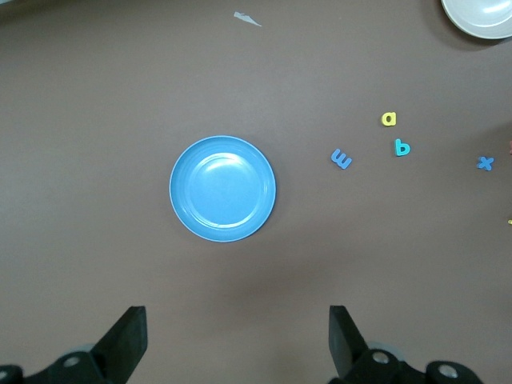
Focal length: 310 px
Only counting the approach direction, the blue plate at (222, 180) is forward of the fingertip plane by 17.0 inches.
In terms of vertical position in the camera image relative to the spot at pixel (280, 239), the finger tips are further down.
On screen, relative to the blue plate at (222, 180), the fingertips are lower.
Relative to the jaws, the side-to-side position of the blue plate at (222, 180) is 2.3 inches left.
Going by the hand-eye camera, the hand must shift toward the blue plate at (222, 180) up.
